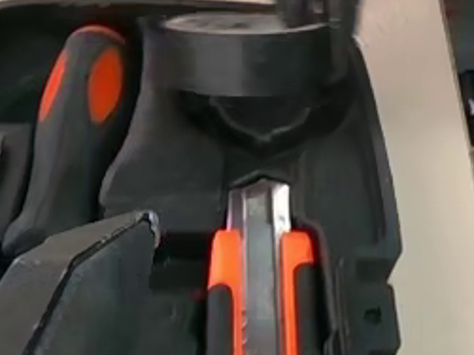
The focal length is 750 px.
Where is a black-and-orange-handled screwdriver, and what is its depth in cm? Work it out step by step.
Pixel: (89, 95)
Opposite edges: (35, 135), (113, 156)
Size in the image = √((113 - 35)² + (156 - 135)²) = 81 px
Real size ≈ 2.4 cm
Depth = focal length · real size / size in the image = 750 · 2.4 / 81 = 22.2 cm
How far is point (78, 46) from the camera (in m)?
0.24
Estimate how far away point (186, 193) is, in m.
0.22
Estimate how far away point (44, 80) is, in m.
0.25
